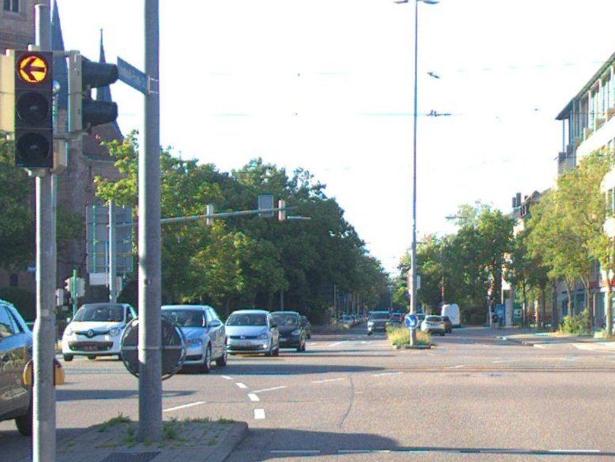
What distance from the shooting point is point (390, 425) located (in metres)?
15.0

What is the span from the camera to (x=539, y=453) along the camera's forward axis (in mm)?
12210

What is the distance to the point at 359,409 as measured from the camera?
680 inches

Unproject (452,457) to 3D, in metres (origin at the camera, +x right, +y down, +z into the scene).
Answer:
(1.37, 2.05, 11.95)

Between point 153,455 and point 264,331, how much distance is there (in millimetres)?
28507

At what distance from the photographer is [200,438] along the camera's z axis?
44.1 feet

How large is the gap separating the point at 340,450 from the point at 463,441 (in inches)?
58.3

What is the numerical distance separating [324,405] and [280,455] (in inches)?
226

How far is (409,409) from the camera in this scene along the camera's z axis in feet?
56.2

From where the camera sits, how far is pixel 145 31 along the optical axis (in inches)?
537

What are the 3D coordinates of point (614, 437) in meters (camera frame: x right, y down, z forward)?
(3.31, 2.12, 13.39)

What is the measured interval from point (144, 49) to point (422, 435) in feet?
16.2

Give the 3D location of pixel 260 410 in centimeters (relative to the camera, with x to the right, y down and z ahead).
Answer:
(-65, 234, 1746)

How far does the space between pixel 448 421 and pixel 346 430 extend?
1.48 m

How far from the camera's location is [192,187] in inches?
3105

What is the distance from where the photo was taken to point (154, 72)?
44.4ft

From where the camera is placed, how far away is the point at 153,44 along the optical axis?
44.6 ft
